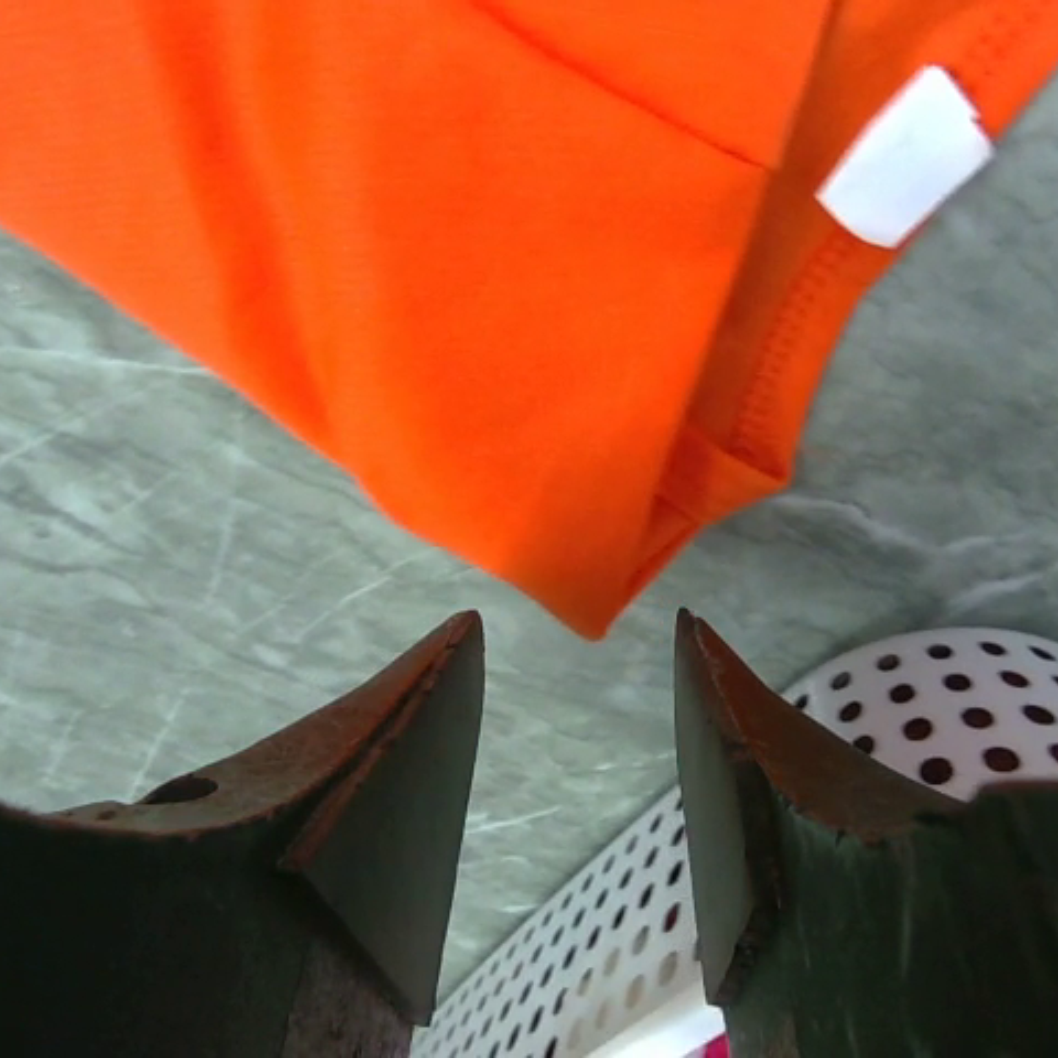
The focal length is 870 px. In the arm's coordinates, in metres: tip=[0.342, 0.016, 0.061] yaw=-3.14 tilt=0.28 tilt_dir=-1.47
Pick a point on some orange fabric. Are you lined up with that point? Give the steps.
Orange fabric: at (508, 247)
Spot straight below the gripper: (578, 600)
Gap right in the picture ≈ -0.010 m
Gap up in the picture ≈ 0.060 m
Picture right, in the arm's axes = (cos(yaw), sin(yaw)) = (cos(-3.14), sin(-3.14)) = (-1.000, -0.002)
Picture up, in the arm's axes = (-sin(yaw), cos(yaw)) = (0.002, -1.000)
Move = gap right × picture right + gap up × picture up = -0.010 × (-1.000, -0.002) + 0.060 × (0.002, -1.000) = (0.010, -0.060) m
Target = tip + move = (0.342, 0.016) + (0.010, -0.060) = (0.352, -0.044) m
Distance to move = √(0.010² + (-0.060)²) = 0.061 m
Lined up (within 0.02 m)? 0.061 ≥ 0.02, so no
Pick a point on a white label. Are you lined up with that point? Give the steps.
White label: at (924, 144)
Spot straight below the gripper: (578, 600)
Gap right in the picture ≈ 0.057 m
Gap up in the picture ≈ 0.071 m
Picture right, in the arm's axes = (cos(yaw), sin(yaw)) = (cos(-3.14), sin(-3.14)) = (-1.000, -0.002)
Picture up, in the arm's axes = (-sin(yaw), cos(yaw)) = (0.002, -1.000)
Move = gap right × picture right + gap up × picture up = 0.057 × (-1.000, -0.002) + 0.071 × (0.002, -1.000) = (-0.057, -0.071) m
Target = tip + move = (0.342, 0.016) + (-0.057, -0.071) = (0.285, -0.055) m
Distance to move = √((-0.057)² + (-0.071)²) = 0.091 m
Lined up (within 0.02 m)? 0.091 ≥ 0.02, so no
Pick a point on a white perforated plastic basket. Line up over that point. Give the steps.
White perforated plastic basket: at (964, 710)
Spot straight below the gripper: (578, 600)
Gap right in the picture ≈ 0.076 m
Gap up in the picture ≈ -0.029 m
Picture right, in the arm's axes = (cos(yaw), sin(yaw)) = (cos(-3.14), sin(-3.14)) = (-1.000, -0.002)
Picture up, in the arm's axes = (-sin(yaw), cos(yaw)) = (0.002, -1.000)
Move = gap right × picture right + gap up × picture up = 0.076 × (-1.000, -0.002) + (-0.029) × (0.002, -1.000) = (-0.076, 0.029) m
Target = tip + move = (0.342, 0.016) + (-0.076, 0.029) = (0.266, 0.045) m
Distance to move = √((-0.076)² + 0.029²) = 0.081 m
Lined up to begin with (within 0.02 m)? 0.081 ≥ 0.02, so no
